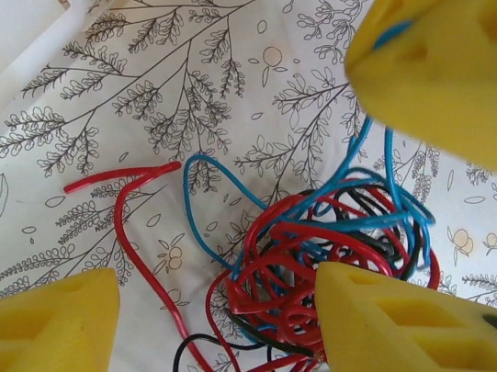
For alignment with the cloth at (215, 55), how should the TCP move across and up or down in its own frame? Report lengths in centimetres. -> It's 0.1 centimeters to the right and 4.3 centimeters up in the gripper's frame.
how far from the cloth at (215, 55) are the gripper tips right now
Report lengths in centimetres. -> Estimated at 9.4 centimeters.
